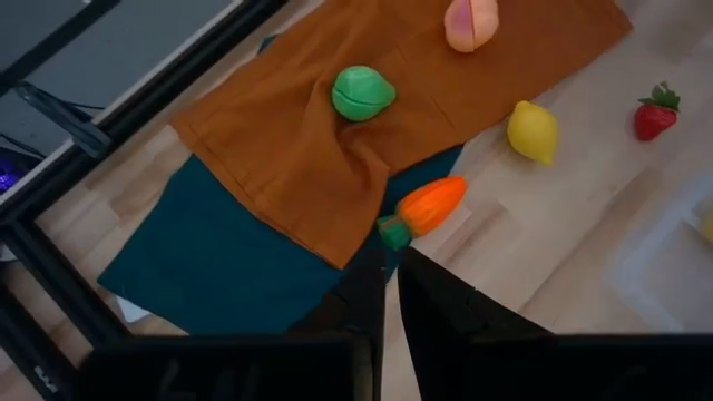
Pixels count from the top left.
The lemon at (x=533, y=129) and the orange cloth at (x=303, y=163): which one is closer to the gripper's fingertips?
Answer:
the orange cloth
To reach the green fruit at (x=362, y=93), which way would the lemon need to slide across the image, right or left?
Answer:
left
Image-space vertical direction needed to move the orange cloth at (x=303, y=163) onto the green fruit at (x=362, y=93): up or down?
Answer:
up
